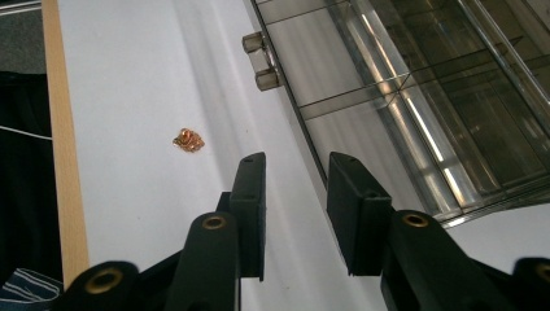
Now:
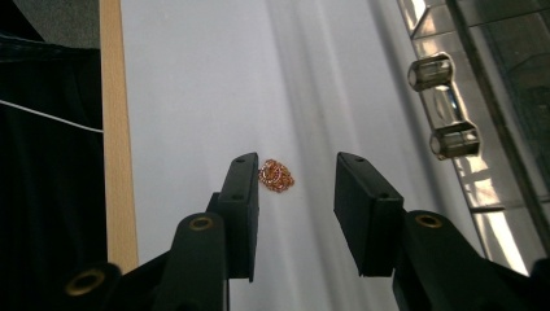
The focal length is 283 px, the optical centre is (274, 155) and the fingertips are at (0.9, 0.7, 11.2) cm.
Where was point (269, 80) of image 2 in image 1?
[182, 74]
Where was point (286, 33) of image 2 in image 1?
[193, 40]
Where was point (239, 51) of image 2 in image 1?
[158, 55]
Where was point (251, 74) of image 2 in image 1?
[168, 71]
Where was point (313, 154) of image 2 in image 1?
[218, 123]
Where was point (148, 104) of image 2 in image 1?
[88, 102]
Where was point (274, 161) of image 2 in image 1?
[187, 130]
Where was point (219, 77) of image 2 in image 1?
[144, 75]
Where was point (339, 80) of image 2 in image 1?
[235, 70]
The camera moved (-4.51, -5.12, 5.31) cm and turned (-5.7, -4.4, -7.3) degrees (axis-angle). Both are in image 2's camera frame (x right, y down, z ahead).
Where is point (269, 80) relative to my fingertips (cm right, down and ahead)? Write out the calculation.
Match in image 1: (182, 74)
Lens distortion: small
Without the rotation = (182, 74) rotated by (5.7, 4.4, 7.3) degrees = (216, 35)
Shift in x = 216 − 269 = -53 px
Pixels from centre = 216 − 274 = -58 px
Depth = (focal length × move right − pixels from centre × move ahead) ÷ shift = (283 × (-4.51) − (-58) × 5.31) ÷ (-53) = (-1276.33 − (-307.98)) ÷ (-53) = -968.35 ÷ (-53) = 18.3 cm
Right of the camera = (x − centre x) × depth ÷ focal length = (269 − 274) × 18.3 ÷ 283 = -0.3 cm
Down from the camera = (y − centre y) × depth ÷ focal length = (80 − 155) × 18.3 ÷ 283 = -4.8 cm
From the fingertips = (right, down, depth) − fingertips = (-0.3, -4.8, 18.3) − (0.9, 0.7, 11.2) = (-1.2, -5.5, 7.1) cm
Between the fingers? no
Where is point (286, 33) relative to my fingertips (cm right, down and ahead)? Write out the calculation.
Match in image 1: (193, 40)
Lens distortion: small
Without the rotation = (193, 40) rotated by (5.7, 4.4, 7.3) degrees = (230, 0)
Shift in x = 230 − 286 = -56 px
Pixels from centre = 230 − 274 = -44 px
Depth = (focal length × move right − pixels from centre × move ahead) ÷ shift = (283 × (-4.51) − (-44) × 5.31) ÷ (-56) = (-1276.33 − (-233.64)) ÷ (-56) = -1042.69 ÷ (-56) = 18.6 cm
Right of the camera = (x − centre x) × depth ÷ focal length = (286 − 274) × 18.6 ÷ 283 = 0.8 cm
Down from the camera = (y − centre y) × depth ÷ focal length = (33 − 155) × 18.6 ÷ 283 = -8.0 cm
From the fingertips = (right, down, depth) − fingertips = (0.8, -8.0, 18.6) − (0.9, 0.7, 11.2) = (-0.1, -8.7, 7.4) cm
Between the fingers? no
